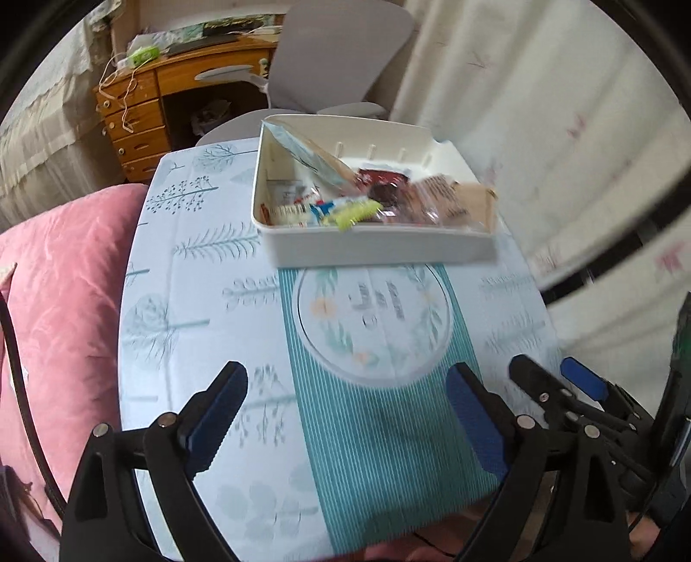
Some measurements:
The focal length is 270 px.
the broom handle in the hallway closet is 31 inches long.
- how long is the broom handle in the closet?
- the broom handle is 31 inches long.
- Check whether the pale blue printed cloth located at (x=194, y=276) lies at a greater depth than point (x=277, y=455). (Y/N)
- Y.
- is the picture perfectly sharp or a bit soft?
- a bit soft and blurry
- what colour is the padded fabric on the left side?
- pink
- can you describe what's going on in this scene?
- a black gripper is held over a table with a leafy printed cover, where an open container holds a bunch of packets. there's a wooden desk and an office chair behind it, with pale curtains on the right. something pink and padded sits along the left side.
